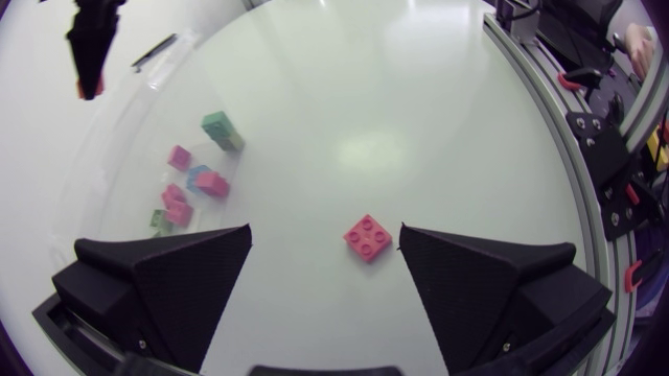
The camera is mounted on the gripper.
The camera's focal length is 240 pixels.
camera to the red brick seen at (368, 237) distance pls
~0.199 m
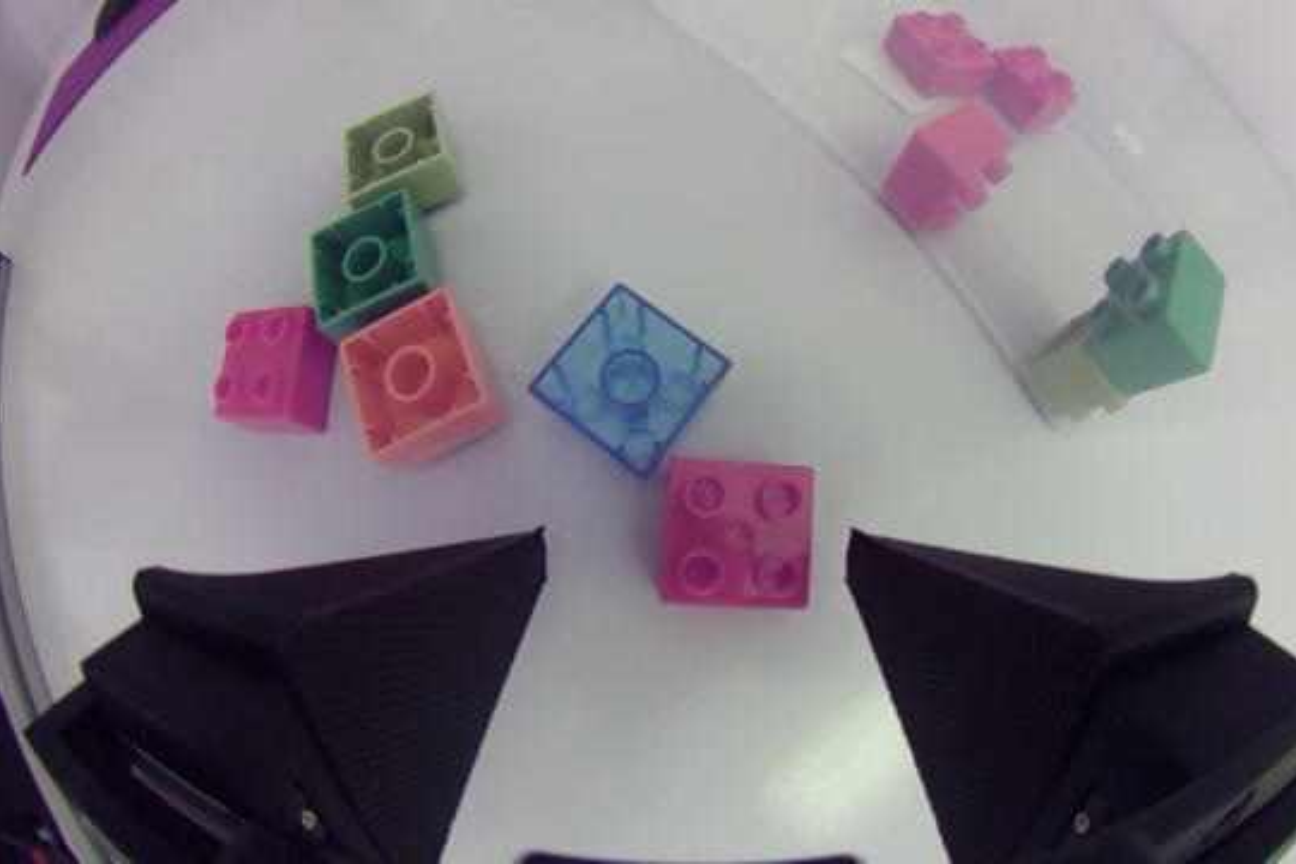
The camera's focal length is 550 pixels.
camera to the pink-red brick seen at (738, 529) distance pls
~0.111 m
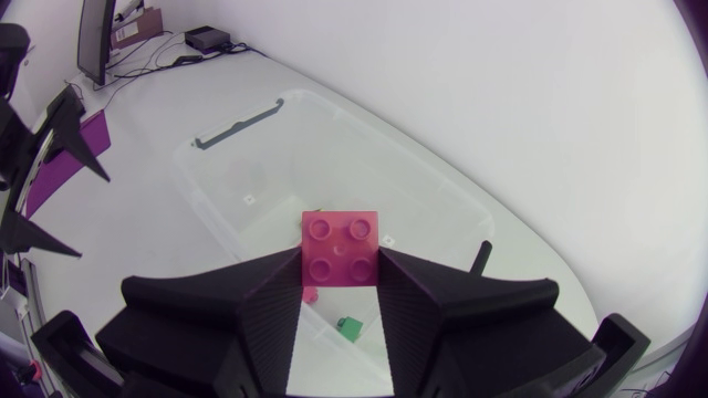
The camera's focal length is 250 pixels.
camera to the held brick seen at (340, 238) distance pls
~0.097 m
